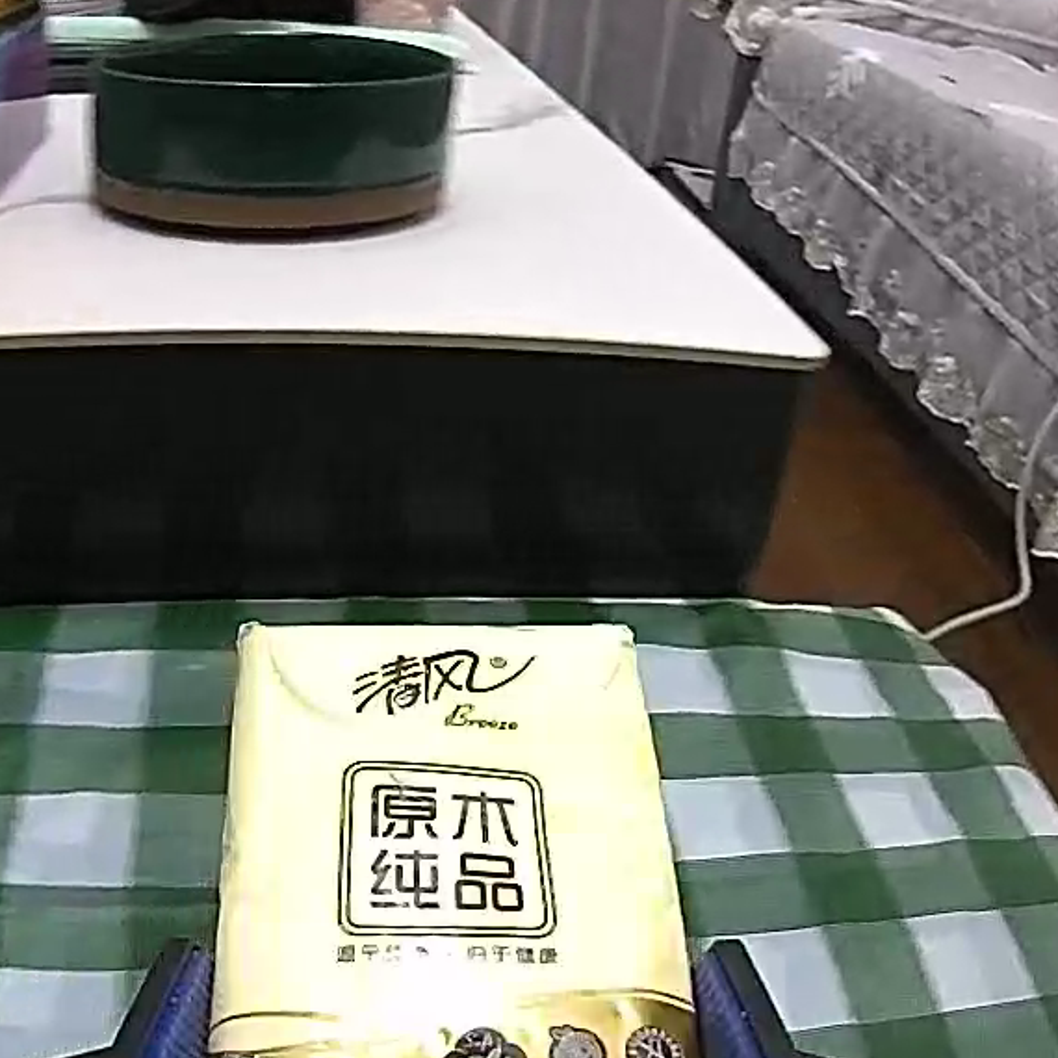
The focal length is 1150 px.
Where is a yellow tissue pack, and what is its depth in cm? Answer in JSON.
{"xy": [453, 995], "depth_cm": 11.2}
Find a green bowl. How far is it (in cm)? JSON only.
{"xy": [247, 125], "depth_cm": 35.2}
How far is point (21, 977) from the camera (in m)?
0.259
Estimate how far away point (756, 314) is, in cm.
37.5
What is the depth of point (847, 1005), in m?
0.273
